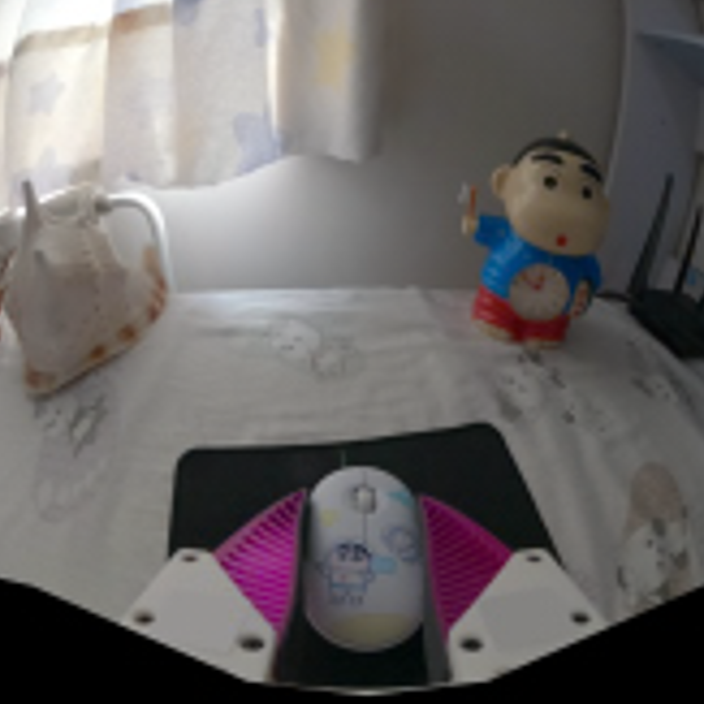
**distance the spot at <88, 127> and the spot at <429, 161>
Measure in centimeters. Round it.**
about 62 centimeters

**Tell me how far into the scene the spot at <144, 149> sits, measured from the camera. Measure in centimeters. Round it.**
about 43 centimeters

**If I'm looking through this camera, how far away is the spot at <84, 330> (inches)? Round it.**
about 11 inches

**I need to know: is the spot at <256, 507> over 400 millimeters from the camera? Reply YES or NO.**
NO

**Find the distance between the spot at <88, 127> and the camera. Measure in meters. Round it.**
about 0.45 meters

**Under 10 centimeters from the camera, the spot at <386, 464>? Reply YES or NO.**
NO

